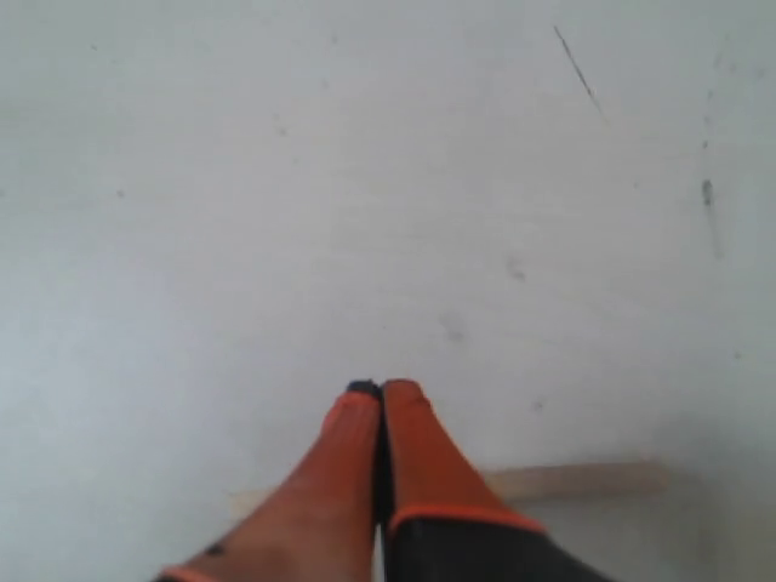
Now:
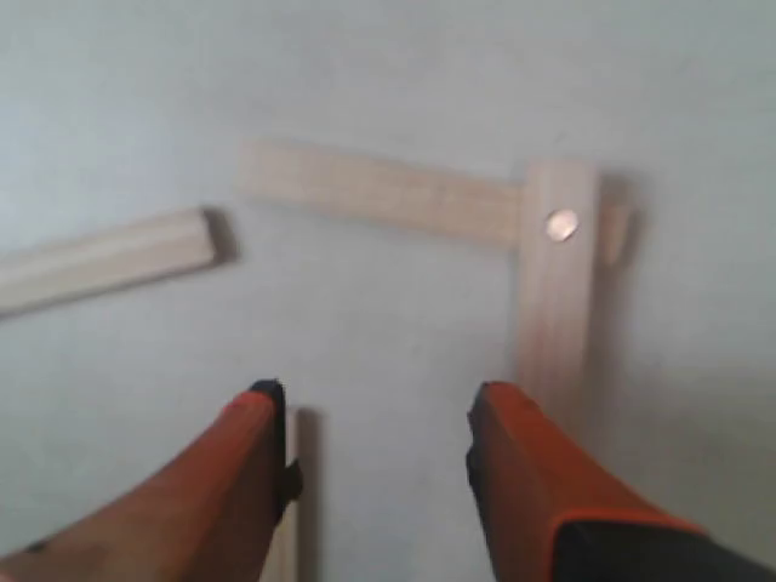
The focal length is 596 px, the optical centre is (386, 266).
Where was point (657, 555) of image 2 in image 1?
on the gripper
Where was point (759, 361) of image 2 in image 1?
out of view
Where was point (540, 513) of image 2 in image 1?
on the gripper
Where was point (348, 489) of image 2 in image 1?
out of view
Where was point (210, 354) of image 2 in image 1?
out of view
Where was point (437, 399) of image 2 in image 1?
out of view
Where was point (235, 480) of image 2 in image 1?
on the gripper
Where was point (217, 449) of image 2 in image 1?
on the gripper
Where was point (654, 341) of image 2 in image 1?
out of view
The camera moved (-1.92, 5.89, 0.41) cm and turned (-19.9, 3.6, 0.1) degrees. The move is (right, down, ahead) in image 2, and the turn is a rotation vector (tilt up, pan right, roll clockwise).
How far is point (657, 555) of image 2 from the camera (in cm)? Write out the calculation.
Same point in image 1: it moves with the camera, so can't triangulate
Depth by eye ~ 6.4 cm
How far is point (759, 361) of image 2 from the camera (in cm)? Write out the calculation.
Same point in image 1: out of view, so can't triangulate
Depth by eye ~ 16.5 cm
